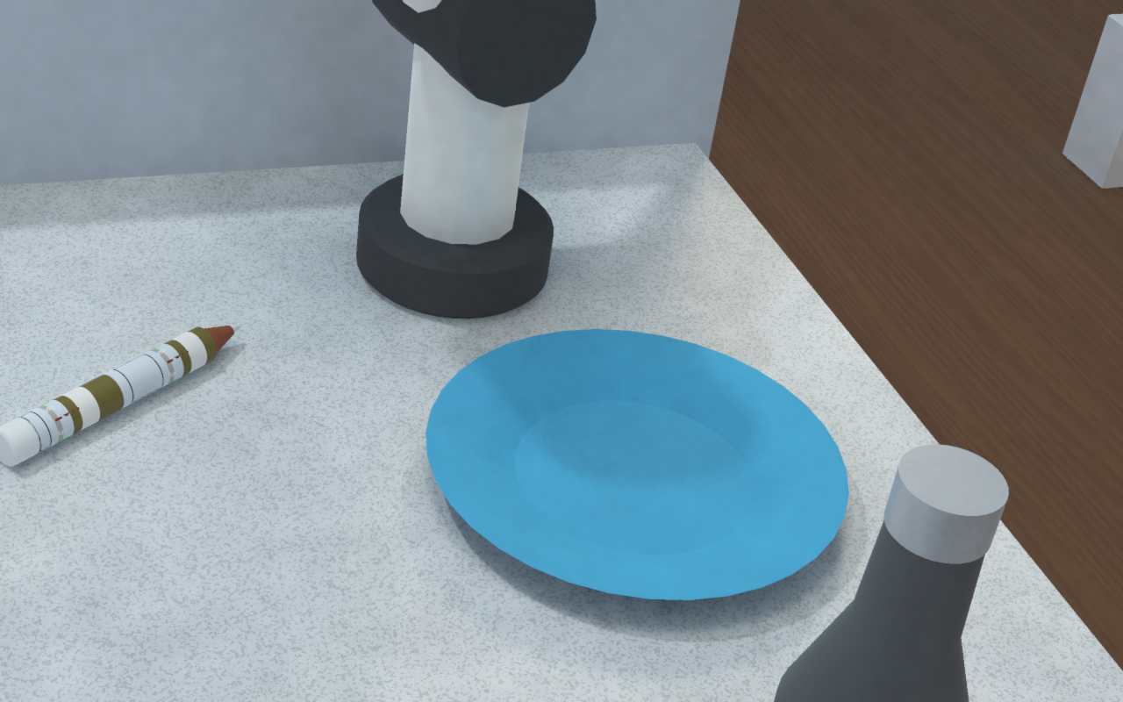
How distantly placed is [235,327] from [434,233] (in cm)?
11.7

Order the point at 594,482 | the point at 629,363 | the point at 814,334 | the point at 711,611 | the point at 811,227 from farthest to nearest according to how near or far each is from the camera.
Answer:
the point at 811,227 > the point at 814,334 > the point at 629,363 > the point at 594,482 > the point at 711,611

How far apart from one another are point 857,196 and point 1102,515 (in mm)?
798

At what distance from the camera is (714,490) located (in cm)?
80.7

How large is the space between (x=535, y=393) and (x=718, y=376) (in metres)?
0.096

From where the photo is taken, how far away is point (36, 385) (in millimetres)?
814

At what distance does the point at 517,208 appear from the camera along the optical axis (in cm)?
93.7

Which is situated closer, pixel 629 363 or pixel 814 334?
pixel 629 363

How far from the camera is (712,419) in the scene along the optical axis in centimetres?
85.0

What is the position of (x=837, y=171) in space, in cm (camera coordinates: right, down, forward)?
(46.2, -30.1, 286.7)

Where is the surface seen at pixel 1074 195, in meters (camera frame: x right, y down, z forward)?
(0.871, -0.264, 2.905)

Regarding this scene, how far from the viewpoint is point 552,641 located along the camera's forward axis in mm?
719

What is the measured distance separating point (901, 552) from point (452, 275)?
17.92 inches

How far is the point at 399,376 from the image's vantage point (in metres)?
0.857

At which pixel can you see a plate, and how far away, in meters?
[637,464], 0.816 meters

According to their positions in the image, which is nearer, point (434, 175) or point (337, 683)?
point (337, 683)

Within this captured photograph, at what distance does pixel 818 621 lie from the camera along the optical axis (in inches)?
29.48

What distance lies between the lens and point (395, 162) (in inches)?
40.64
